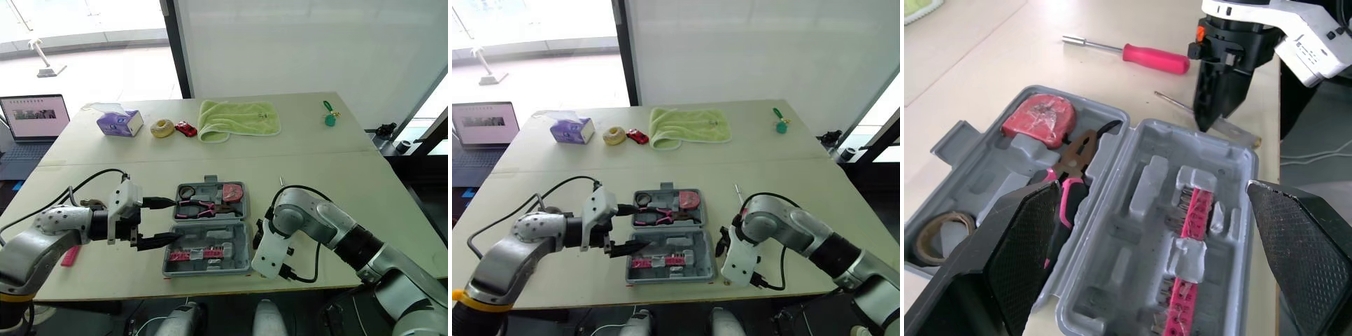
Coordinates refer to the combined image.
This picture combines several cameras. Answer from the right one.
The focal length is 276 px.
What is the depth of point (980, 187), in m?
0.24
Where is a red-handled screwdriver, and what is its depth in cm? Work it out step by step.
Location: (1151, 57)
Endpoints: (1062, 38), (1189, 67)
Size in the image = √((1189 - 1062)² + (67 - 38)²) = 130 px
True size ≈ 18.1 cm
Depth = focal length × true size / size in the image = 276 × 18.1 / 130 = 38.4 cm
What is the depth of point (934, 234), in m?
0.21
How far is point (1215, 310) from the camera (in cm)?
19.7
